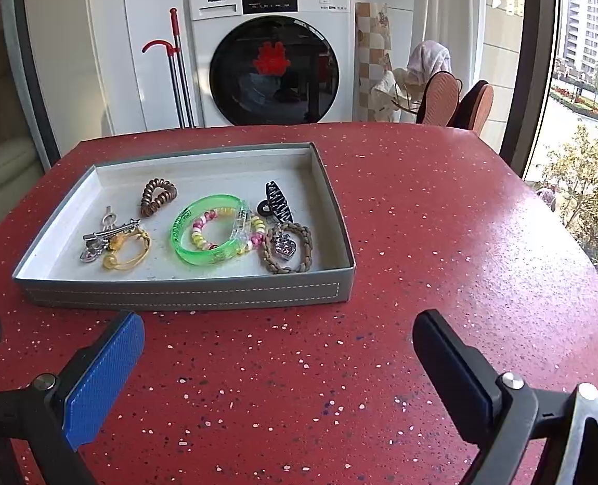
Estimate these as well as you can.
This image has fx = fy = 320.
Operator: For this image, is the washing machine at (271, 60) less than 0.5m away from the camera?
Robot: no
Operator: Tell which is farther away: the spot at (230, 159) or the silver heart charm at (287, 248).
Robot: the spot at (230, 159)
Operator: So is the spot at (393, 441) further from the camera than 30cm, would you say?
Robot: no
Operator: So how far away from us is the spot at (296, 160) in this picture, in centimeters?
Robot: 37.9cm
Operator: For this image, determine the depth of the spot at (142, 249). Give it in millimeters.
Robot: 274mm
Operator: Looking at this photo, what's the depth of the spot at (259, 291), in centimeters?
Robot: 21.9cm
